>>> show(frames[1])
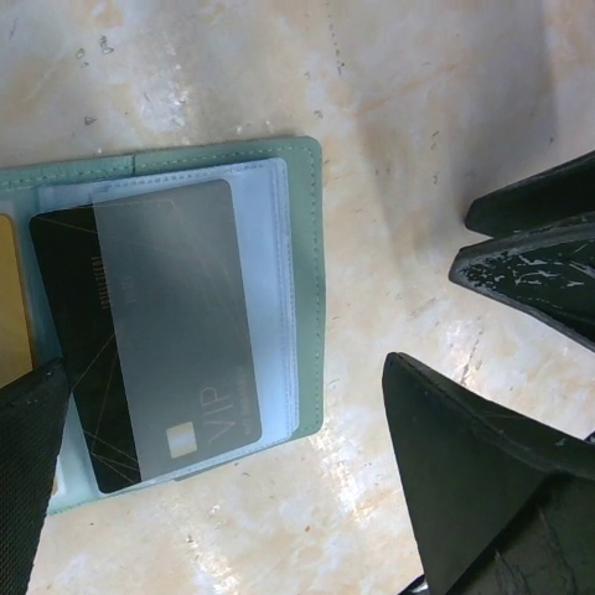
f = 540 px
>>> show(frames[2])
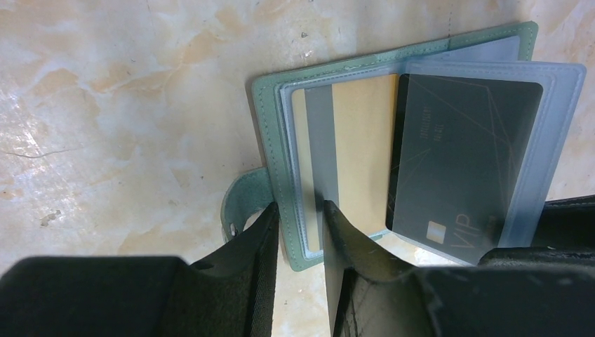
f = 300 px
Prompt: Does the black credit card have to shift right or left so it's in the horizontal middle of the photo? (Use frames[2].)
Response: Left.

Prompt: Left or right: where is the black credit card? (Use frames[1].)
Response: Left.

